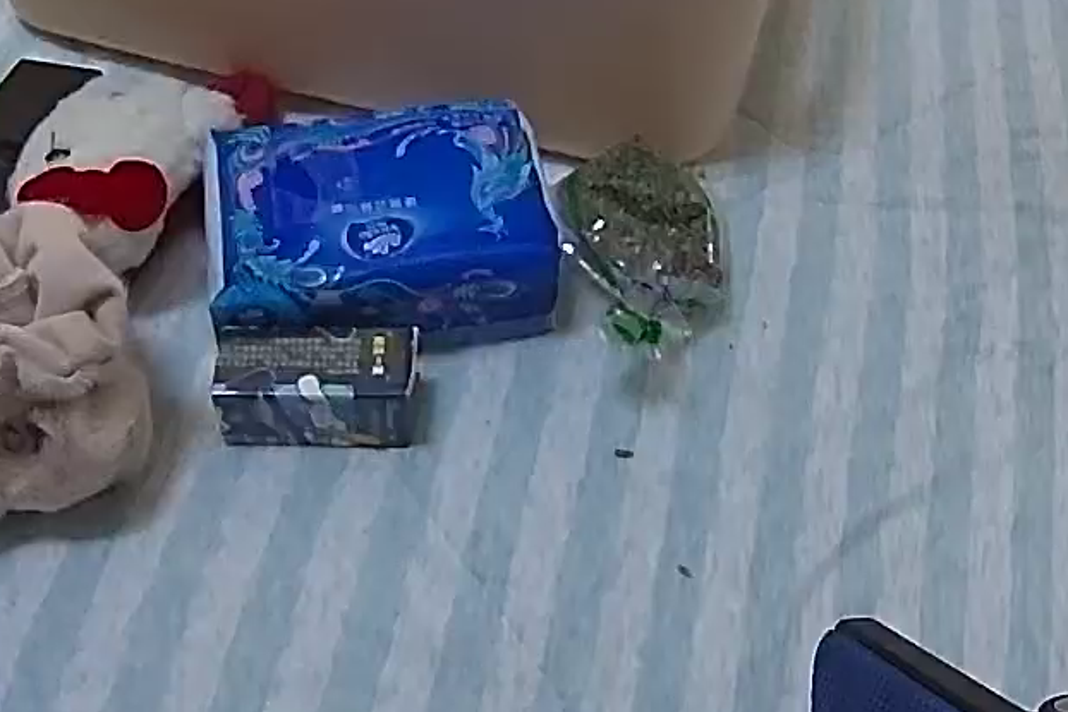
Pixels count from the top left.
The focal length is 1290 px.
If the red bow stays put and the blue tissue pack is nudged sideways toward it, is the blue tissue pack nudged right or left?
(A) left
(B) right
A

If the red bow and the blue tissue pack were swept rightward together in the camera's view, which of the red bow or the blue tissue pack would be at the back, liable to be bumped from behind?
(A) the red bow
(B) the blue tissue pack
A

